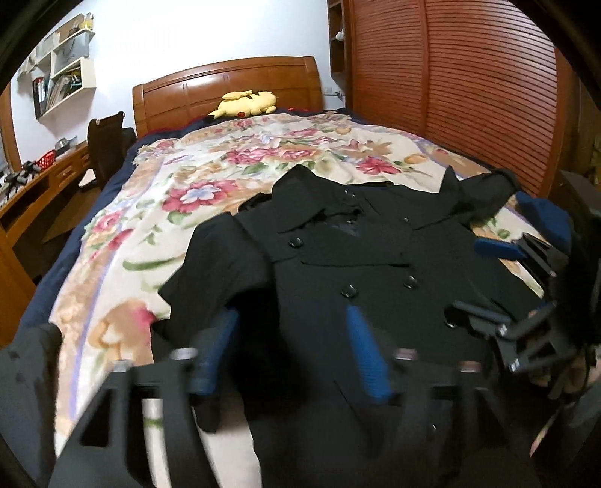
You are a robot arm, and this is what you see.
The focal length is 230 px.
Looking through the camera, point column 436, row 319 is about 23 centimeters away.
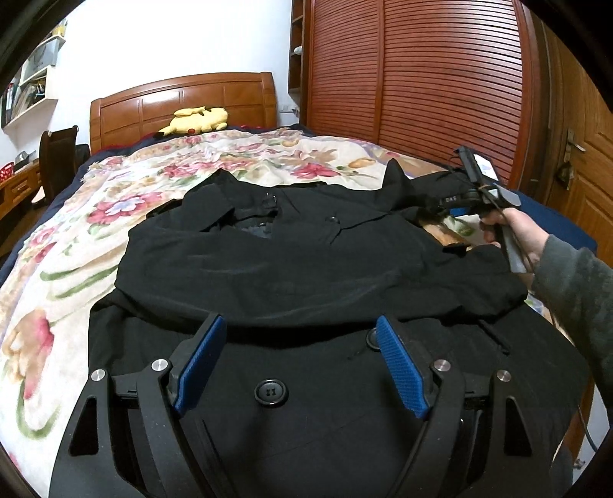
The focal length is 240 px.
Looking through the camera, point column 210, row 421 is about 12 centimeters away.
